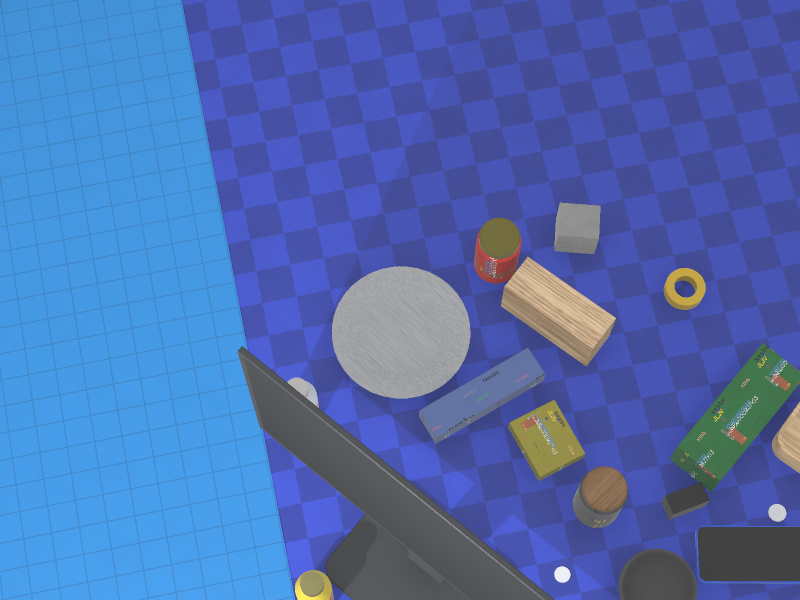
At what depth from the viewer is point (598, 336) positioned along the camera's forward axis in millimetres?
2295

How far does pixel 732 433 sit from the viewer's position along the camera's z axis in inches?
89.29

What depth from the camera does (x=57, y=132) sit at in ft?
11.335

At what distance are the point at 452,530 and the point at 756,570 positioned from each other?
608 mm

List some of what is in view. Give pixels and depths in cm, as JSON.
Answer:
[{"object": "block", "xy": [685, 500], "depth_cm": 226.9}, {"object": "box", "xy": [546, 440], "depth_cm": 230.8}]

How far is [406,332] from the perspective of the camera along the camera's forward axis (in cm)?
238.1

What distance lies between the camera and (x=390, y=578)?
226.3 cm

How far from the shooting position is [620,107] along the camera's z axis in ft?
8.199

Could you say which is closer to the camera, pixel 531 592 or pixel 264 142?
pixel 531 592

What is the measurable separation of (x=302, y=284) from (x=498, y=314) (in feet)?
0.920

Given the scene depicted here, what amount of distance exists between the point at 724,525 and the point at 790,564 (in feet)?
0.328

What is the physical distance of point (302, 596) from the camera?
2166mm

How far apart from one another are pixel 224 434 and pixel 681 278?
1158 mm

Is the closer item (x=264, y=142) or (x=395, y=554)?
(x=395, y=554)

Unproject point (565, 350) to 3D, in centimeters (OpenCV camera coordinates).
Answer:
(23.1, 7.0, 237.2)

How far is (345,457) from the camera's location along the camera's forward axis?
76.54 inches

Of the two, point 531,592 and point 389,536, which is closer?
point 531,592

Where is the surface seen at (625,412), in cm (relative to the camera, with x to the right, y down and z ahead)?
(31.1, 15.5, 234.9)
